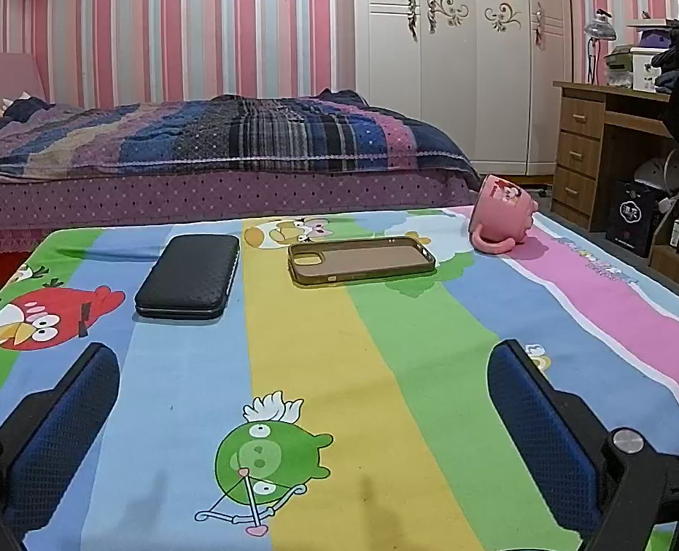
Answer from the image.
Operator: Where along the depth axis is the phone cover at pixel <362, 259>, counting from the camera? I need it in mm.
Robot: About 486 mm from the camera.
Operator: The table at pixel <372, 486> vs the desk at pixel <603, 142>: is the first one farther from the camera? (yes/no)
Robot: no
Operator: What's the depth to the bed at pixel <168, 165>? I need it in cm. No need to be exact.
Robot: Roughly 114 cm from the viewpoint.
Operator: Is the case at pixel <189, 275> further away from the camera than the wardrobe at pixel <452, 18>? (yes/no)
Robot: no
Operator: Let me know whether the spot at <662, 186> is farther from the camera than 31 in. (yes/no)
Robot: yes
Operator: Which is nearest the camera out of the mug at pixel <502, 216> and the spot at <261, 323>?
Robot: Looks like the spot at <261, 323>.
